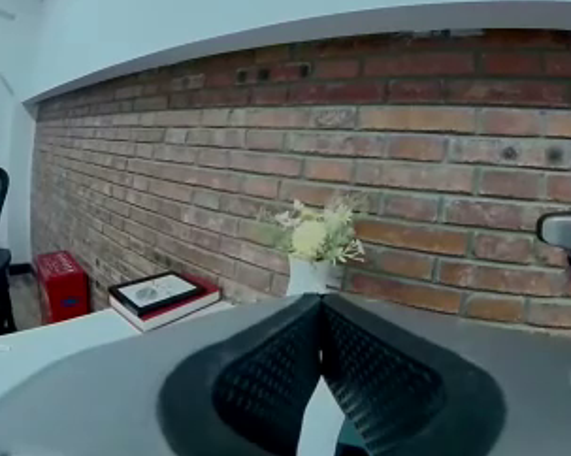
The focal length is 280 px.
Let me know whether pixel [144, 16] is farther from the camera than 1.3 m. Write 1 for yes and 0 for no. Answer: 0
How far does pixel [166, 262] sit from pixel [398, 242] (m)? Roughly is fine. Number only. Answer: 0.75
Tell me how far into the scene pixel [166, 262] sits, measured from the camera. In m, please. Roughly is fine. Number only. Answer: 0.95
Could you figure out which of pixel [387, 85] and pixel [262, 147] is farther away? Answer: pixel [262, 147]
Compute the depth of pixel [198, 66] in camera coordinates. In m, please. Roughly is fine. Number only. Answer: 0.78
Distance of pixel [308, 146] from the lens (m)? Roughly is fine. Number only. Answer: 0.63
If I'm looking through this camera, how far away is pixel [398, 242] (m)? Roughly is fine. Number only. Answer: 0.55
